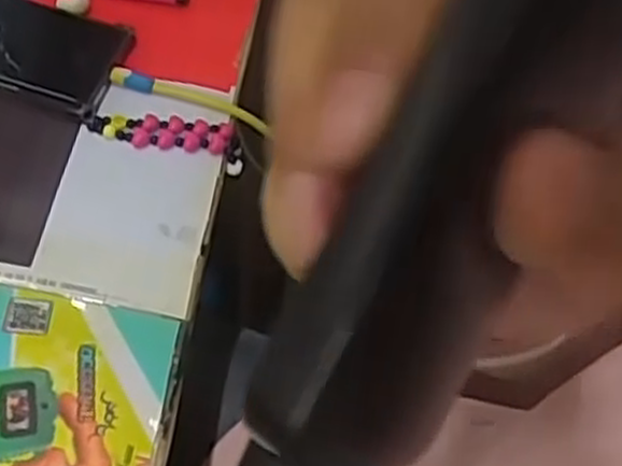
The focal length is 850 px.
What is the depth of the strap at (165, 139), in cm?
49.2
